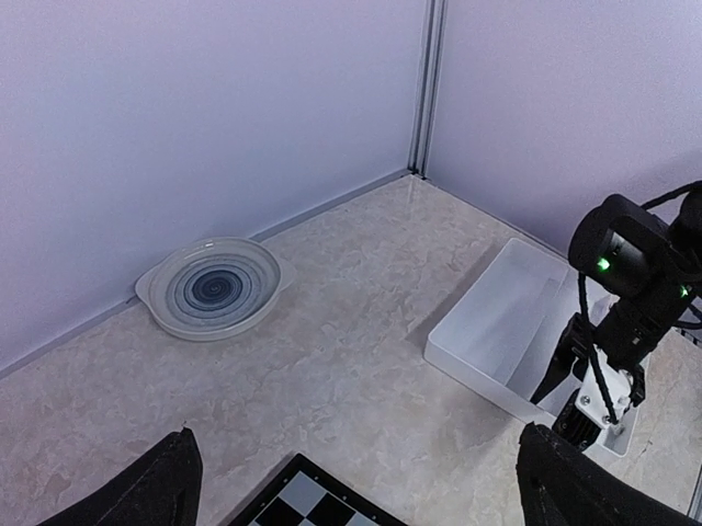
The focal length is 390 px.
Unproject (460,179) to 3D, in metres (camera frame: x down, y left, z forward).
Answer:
(-0.180, -0.229, 0.790)

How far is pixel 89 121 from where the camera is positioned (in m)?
0.355

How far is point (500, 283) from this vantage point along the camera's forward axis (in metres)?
0.541

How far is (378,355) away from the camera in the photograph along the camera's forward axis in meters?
0.442

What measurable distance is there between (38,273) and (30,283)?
0.019 metres

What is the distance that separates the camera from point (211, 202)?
540 millimetres

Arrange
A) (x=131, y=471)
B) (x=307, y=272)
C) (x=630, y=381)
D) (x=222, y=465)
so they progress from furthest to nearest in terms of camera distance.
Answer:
(x=307, y=272), (x=222, y=465), (x=630, y=381), (x=131, y=471)

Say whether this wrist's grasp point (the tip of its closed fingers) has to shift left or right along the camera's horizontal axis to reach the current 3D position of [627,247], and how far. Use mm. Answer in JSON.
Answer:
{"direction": "right", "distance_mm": 205}

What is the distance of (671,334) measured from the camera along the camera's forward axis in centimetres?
46.2

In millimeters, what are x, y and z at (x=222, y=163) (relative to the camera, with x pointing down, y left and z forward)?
(-143, 186, 521)

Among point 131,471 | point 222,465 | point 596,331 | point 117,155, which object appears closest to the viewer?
point 131,471

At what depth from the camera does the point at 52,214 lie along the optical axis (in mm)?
371

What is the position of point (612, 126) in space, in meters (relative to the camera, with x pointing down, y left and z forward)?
(-0.222, -0.421, 0.501)

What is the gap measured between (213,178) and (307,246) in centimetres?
17.5

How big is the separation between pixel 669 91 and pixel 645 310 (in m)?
0.403

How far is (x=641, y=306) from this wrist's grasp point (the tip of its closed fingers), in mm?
289

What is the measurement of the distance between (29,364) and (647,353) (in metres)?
0.706

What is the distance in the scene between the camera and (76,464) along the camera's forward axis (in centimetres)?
29.9

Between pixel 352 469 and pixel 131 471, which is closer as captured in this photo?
pixel 131 471

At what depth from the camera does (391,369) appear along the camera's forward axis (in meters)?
0.426

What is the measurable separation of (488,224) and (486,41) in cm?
34.0

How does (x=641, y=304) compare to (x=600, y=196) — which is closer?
(x=641, y=304)

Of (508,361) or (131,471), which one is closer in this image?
(131,471)

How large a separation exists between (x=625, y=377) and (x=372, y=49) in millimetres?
602

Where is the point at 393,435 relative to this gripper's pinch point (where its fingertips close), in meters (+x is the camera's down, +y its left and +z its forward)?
(0.123, -0.040, 0.270)

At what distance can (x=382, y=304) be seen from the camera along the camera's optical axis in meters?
0.505

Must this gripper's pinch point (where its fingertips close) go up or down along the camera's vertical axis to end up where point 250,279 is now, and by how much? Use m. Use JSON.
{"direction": "up", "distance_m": 0.029}
